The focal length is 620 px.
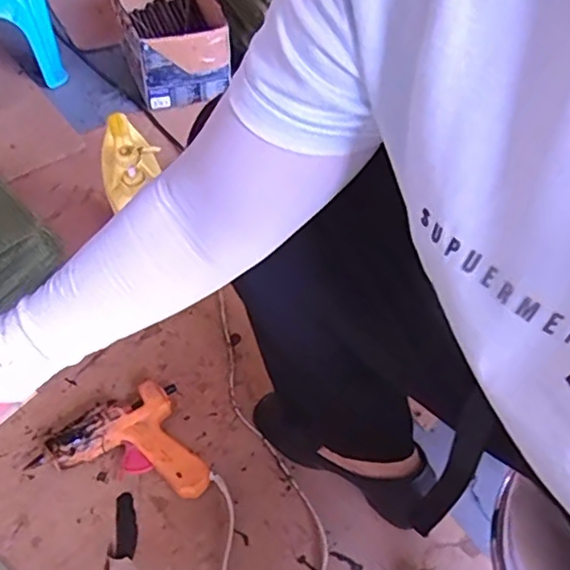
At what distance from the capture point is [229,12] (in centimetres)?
118.0

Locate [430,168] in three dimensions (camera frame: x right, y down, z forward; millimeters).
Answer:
(64, -51, 280)

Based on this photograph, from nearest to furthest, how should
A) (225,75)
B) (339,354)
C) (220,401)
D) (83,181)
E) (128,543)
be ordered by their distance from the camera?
(339,354) < (128,543) < (220,401) < (83,181) < (225,75)

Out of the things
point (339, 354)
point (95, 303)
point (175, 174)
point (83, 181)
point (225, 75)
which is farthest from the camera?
point (225, 75)

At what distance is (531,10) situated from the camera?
0.232m

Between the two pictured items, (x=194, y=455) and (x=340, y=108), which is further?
(x=194, y=455)

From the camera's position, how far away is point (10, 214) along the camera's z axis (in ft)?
2.421

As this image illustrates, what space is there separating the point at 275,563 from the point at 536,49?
604mm

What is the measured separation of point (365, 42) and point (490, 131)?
2.71 inches

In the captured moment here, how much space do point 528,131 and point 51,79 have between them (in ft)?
3.857

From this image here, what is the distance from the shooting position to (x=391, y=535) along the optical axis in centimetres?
69.6

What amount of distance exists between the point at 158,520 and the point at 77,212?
1.784ft

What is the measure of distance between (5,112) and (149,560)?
906 mm

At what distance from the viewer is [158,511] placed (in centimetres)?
71.0

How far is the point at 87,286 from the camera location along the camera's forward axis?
0.443 meters

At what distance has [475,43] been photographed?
24.5 centimetres

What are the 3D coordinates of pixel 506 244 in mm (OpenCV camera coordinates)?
(94, -17, 270)

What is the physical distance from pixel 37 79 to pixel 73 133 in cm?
19.4

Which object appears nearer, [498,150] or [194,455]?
[498,150]

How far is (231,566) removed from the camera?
67.2 cm

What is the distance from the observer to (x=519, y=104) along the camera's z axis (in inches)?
9.67

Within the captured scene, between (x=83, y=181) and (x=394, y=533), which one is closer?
(x=394, y=533)

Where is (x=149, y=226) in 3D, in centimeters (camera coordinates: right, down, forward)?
(-9.1, -3.9, 41.6)
